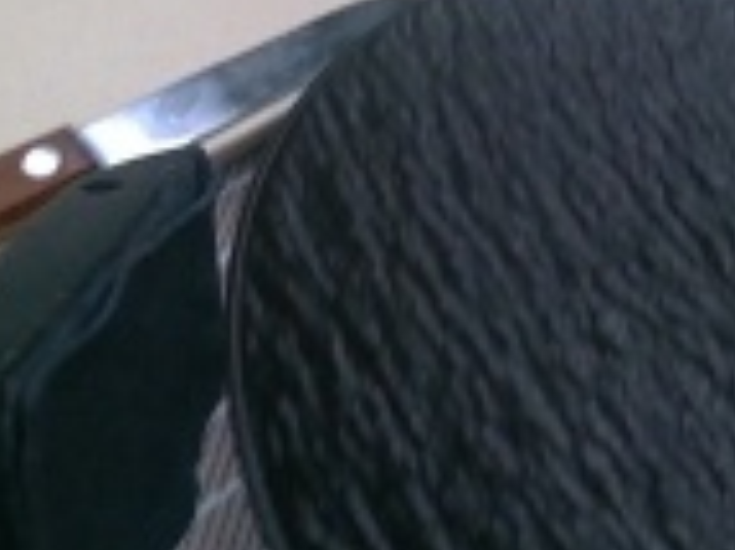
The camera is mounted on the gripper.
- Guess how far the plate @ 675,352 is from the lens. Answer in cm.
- Approx. 21.6 cm
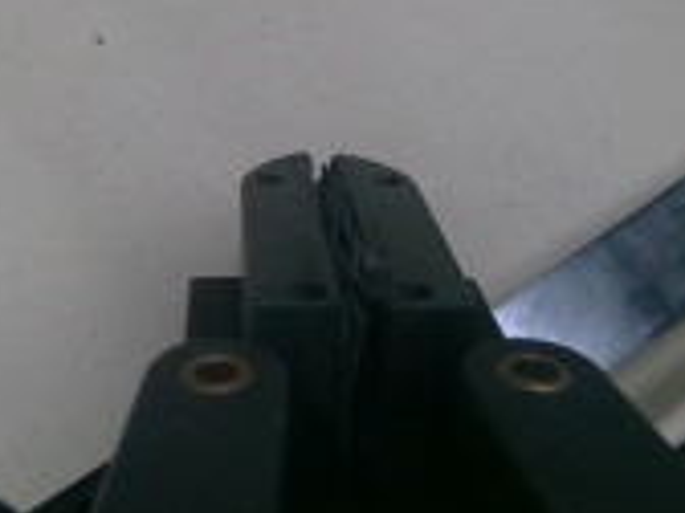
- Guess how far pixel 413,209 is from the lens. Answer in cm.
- Approx. 8.9 cm
